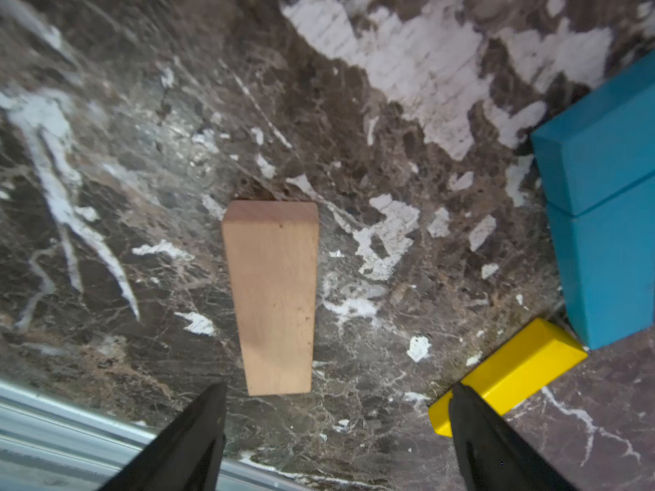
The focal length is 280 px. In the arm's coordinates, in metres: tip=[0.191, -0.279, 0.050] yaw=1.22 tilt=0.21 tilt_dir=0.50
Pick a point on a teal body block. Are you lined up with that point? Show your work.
Teal body block: pixel (651, 131)
Going straight down, the gripper lands at: (325, 310)
Error right in the image ≈ 0.098 m
Error up in the image ≈ 0.075 m
Image right, in the arm's axes = (cos(yaw), sin(yaw)) = (cos(1.22), sin(1.22)) = (0.344, 0.939)
Image up, in the arm's axes = (-sin(yaw), cos(yaw)) = (-0.939, 0.344)
Move = error right · image right + error up · image up = 0.098 · (0.344, 0.939) + 0.075 · (-0.939, 0.344) = (-0.037, 0.118) m
New position = tip + move = (0.191, -0.279) + (-0.037, 0.118) = (0.154, -0.161) m
Distance to move = √((-0.037)² + 0.118²) = 0.124 m
Lined up (within 0.02 m)? 0.124 ≥ 0.02, so no
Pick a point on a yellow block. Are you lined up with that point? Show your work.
Yellow block: pixel (542, 352)
Going straight down, the gripper lands at: (325, 310)
Error right in the image ≈ 0.109 m
Error up in the image ≈ -0.027 m
Image right, in the arm's axes = (cos(yaw), sin(yaw)) = (cos(1.22), sin(1.22)) = (0.344, 0.939)
Image up, in the arm's axes = (-sin(yaw), cos(yaw)) = (-0.939, 0.344)
Move = error right · image right + error up · image up = 0.109 · (0.344, 0.939) + (-0.027) · (-0.939, 0.344) = (0.063, 0.093) m
New position = tip + move = (0.191, -0.279) + (0.063, 0.093) = (0.254, -0.186) m
Distance to move = √(0.063² + 0.093²) = 0.112 m
Lined up (within 0.02 m)? 0.112 ≥ 0.02, so no
